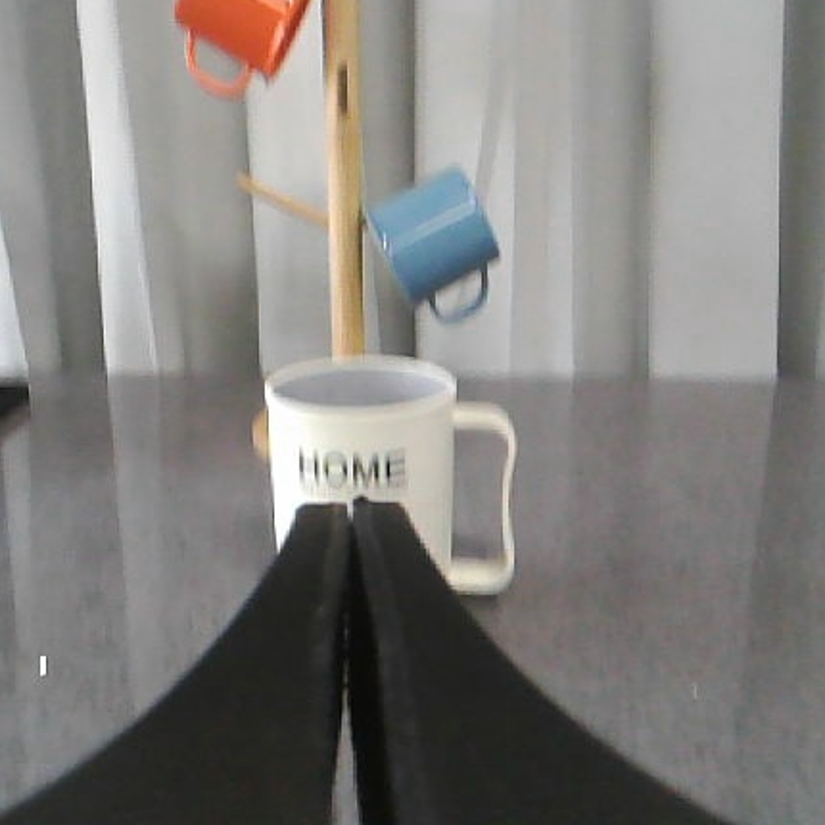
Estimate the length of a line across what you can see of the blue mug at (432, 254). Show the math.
True span ≈ 6.6 cm
Endpoints: (394, 274), (489, 226)
Span in the image = √((489 − 394)² + (274 − 226)²) = 106 px
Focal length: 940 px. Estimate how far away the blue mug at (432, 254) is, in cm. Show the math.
Distance = focal length × true span ÷ span in the image = 940 × 6.6 ÷ 106 = 58.5 cm
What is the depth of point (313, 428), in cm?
36.5
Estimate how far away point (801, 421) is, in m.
0.623
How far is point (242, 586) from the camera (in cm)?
43.1
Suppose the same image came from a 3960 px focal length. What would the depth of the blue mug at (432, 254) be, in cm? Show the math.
Distance = focal length × true span ÷ span in the image = 3960 × 6.6 ÷ 106 = 246.6 cm
